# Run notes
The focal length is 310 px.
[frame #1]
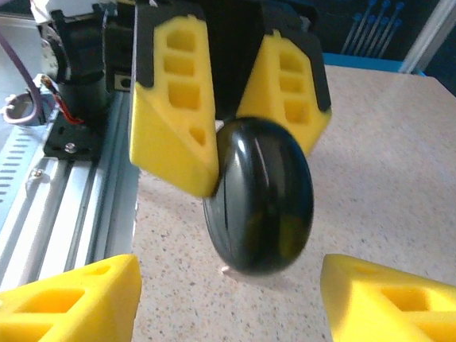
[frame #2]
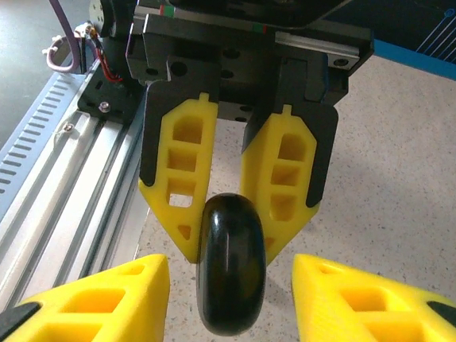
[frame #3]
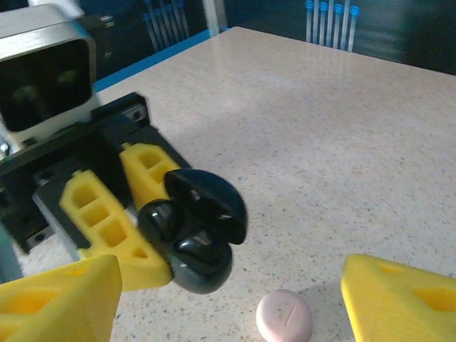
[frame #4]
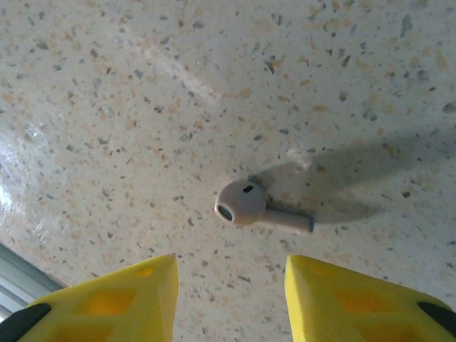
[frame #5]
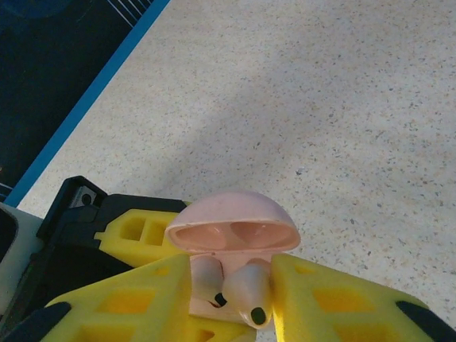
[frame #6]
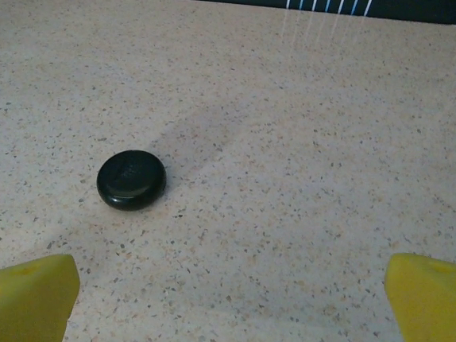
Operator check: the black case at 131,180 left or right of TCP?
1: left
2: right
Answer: 1
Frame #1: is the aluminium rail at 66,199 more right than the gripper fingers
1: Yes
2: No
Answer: 2
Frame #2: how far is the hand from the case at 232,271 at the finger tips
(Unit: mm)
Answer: 1 mm
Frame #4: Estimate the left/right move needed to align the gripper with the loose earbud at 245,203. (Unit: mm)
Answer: right: 5 mm
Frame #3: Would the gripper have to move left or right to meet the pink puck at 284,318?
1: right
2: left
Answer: 1
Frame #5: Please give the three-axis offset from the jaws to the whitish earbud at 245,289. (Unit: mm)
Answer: right: 4 mm, down: 3 mm and back: 4 mm
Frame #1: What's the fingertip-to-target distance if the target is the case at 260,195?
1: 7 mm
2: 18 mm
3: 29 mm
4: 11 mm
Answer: 3
